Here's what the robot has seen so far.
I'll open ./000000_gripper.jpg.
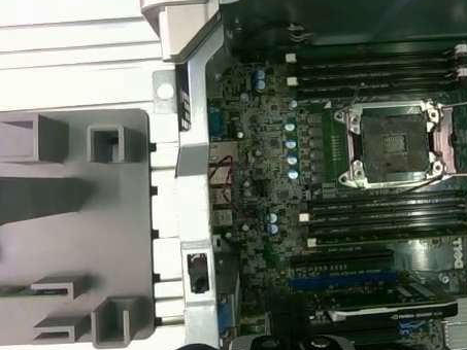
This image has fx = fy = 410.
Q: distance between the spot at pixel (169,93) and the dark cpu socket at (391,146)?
8.4 inches
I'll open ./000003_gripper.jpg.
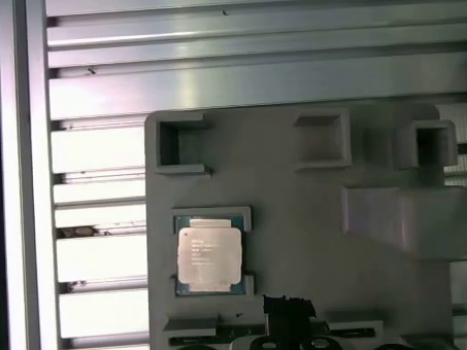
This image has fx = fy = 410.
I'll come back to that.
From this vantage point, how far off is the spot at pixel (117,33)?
12.3 inches
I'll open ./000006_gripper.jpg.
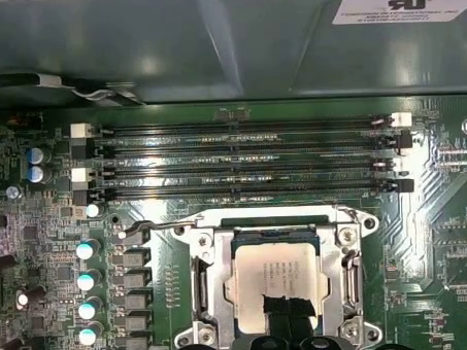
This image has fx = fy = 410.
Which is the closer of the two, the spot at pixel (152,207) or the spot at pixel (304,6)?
The spot at pixel (304,6)
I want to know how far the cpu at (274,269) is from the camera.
7.8 inches
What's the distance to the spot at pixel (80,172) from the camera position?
7.5 inches
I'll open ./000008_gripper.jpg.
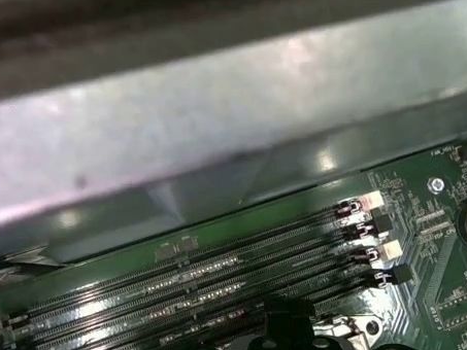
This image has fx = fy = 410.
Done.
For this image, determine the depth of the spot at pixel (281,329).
4.7 inches
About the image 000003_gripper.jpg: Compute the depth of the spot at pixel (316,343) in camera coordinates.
4.4 inches
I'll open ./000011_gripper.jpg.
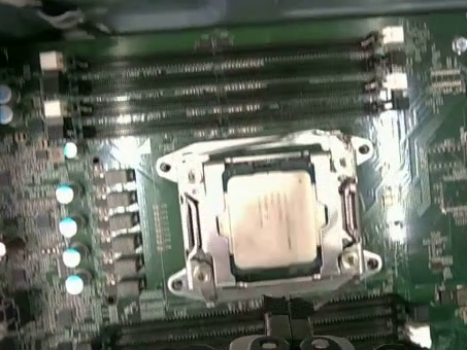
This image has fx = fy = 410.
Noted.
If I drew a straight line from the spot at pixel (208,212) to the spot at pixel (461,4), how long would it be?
6.1 inches
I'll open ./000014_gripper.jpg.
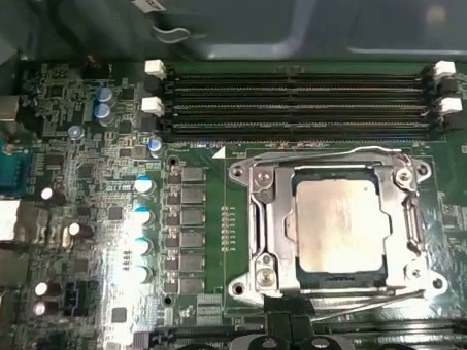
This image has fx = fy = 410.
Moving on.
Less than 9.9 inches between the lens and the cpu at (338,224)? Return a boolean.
True
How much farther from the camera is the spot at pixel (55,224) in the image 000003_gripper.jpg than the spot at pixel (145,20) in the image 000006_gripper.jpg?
8.3 inches
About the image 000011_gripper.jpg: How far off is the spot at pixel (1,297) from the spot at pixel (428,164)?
8.4 inches
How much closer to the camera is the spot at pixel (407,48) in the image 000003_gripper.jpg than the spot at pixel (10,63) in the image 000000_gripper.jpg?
3.5 inches
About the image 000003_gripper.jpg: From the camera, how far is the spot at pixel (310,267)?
11.5 inches
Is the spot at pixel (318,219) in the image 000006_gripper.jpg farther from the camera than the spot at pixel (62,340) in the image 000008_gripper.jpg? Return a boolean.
True
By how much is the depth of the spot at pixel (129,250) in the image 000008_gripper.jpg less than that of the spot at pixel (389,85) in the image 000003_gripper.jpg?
5.4 inches
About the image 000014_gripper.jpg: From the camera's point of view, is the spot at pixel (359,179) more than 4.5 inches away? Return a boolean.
True
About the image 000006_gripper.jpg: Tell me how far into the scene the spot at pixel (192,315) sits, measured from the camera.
8.0 inches
